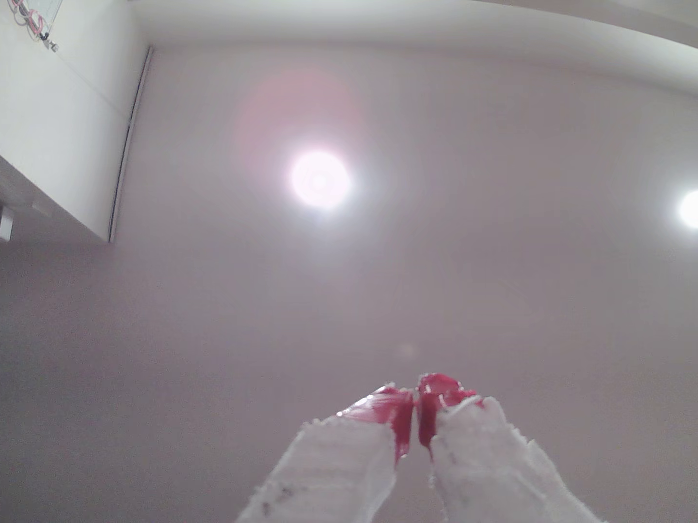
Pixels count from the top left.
Input: Does the gap between the lens and the pale ceiling at pixel <431, 276> exceed 400 centimetres?
Options: No | Yes
Output: No
Input: Does the spot at <183, 76> fall at a range of less than 400 centimetres from the camera?
Options: Yes | No
Output: Yes
Input: How far away does the spot at <627, 424> sit from the point where this was shot?
Options: 170 centimetres | 334 centimetres
Output: 170 centimetres
Input: Compute the depth of the spot at <430, 59> in camera coordinates.
Options: 197 centimetres | 366 centimetres | 106 centimetres
Output: 197 centimetres
Input: Give the depth of the spot at <495, 281> relative to the camera.
Options: 180 centimetres | 34 centimetres | 60 centimetres | 104 centimetres
Output: 180 centimetres
Input: What distance is the spot at <598, 165> from the camera at?
Options: 393 centimetres | 189 centimetres | 91 centimetres | 819 centimetres
Output: 189 centimetres
